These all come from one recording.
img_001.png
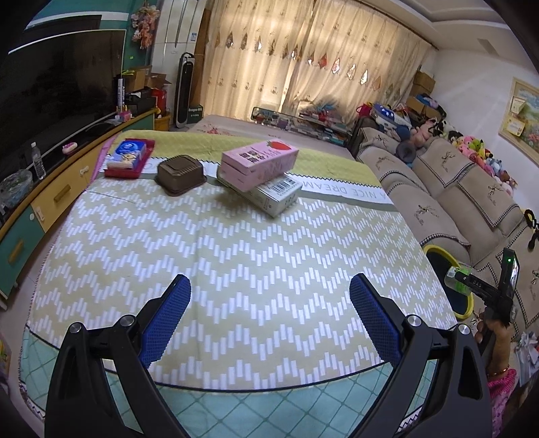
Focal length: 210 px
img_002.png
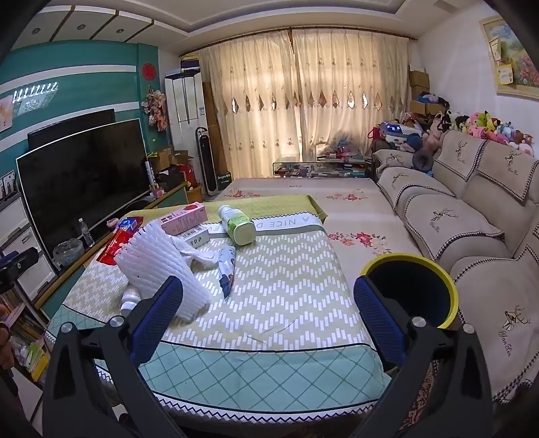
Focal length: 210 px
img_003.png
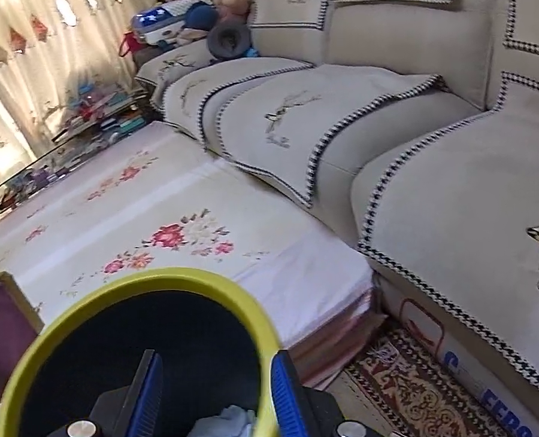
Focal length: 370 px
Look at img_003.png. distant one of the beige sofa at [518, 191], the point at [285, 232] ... the point at [285, 232]
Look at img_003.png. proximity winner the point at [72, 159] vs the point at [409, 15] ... the point at [409, 15]
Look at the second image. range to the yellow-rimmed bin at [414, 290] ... 395mm
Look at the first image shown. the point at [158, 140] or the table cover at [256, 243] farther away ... the point at [158, 140]
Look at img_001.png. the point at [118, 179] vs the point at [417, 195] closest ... the point at [118, 179]
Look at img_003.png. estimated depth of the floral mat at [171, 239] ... 1180mm
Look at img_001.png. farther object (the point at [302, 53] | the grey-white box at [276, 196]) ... the point at [302, 53]
